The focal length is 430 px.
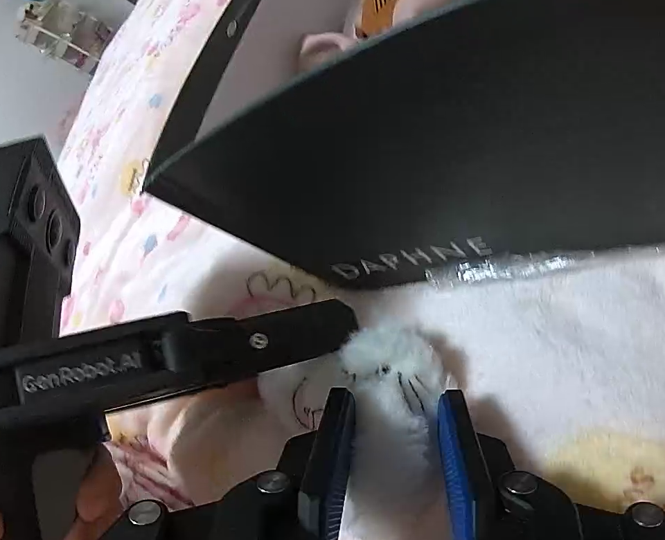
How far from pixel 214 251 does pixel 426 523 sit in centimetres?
20.0

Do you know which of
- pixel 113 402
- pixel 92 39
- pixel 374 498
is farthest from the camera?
pixel 92 39

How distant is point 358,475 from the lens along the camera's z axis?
109 mm

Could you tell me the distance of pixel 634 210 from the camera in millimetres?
88

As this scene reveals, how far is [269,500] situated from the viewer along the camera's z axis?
71 millimetres

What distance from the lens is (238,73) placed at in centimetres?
16.7

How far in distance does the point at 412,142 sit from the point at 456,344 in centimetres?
7.6

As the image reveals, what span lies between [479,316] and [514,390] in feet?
0.097

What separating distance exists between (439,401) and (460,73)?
83mm

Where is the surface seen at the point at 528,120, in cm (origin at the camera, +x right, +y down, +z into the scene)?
(3.7, -3.0, 7.3)

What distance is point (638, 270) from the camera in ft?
0.348

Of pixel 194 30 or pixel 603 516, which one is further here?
pixel 194 30

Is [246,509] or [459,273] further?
[459,273]

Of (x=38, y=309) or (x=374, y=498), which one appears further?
(x=38, y=309)

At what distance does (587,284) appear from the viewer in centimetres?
11.6

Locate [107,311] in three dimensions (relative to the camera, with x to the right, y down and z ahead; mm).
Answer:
(-225, 38, 381)

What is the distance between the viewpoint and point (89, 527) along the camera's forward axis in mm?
105

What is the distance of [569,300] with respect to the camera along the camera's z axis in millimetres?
118

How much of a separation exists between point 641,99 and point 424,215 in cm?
6.4

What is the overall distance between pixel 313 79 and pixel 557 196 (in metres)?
0.063

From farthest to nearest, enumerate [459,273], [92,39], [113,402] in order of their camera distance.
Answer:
1. [92,39]
2. [459,273]
3. [113,402]

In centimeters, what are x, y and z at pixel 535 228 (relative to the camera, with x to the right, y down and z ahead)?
(5.5, -1.2, 10.7)

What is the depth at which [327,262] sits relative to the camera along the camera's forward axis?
15.1 cm
